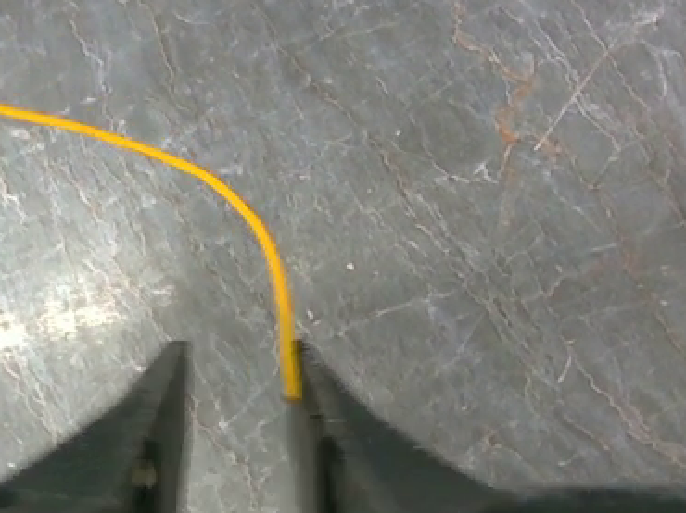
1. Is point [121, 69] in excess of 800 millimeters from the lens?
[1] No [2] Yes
[1]
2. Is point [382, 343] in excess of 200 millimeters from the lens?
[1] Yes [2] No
[1]
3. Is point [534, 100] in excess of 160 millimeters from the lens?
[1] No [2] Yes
[2]
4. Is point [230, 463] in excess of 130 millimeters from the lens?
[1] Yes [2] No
[1]
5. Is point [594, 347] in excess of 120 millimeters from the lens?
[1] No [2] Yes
[2]
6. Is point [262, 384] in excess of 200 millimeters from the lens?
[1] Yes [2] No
[1]
